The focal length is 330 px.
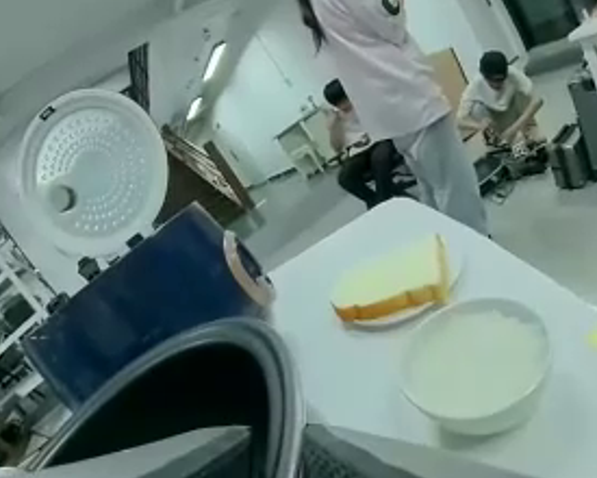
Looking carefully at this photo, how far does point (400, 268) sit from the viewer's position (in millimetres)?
355

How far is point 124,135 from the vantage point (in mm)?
468

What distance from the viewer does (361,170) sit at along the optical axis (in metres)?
2.335

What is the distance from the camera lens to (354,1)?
955 mm

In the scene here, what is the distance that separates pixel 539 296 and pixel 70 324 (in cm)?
41.2

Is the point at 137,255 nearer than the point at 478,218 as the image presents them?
Yes

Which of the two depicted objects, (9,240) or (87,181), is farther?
(9,240)

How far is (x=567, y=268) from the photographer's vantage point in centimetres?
113.0

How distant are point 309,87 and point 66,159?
395.1cm

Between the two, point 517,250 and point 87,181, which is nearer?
point 87,181

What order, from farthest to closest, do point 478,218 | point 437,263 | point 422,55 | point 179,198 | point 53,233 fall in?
1. point 179,198
2. point 478,218
3. point 422,55
4. point 53,233
5. point 437,263

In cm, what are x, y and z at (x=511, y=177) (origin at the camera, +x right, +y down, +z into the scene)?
(132.8, -39.9, 186.8)

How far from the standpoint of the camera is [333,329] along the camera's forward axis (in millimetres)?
376

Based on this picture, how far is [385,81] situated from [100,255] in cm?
103.3

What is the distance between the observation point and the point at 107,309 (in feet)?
0.856

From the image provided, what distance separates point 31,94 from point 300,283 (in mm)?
3380

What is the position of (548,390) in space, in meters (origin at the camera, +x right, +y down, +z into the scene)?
(0.162, 0.094, 0.172)

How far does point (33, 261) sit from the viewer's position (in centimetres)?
245.9

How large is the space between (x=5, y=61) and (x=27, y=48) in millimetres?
211

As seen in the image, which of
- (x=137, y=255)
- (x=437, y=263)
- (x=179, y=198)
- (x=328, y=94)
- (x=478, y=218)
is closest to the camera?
(x=137, y=255)

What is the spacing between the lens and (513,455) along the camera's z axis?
151 millimetres

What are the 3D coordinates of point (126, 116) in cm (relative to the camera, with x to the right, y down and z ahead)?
(-26.2, -19.4, 45.9)

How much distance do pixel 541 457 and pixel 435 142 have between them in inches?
45.28
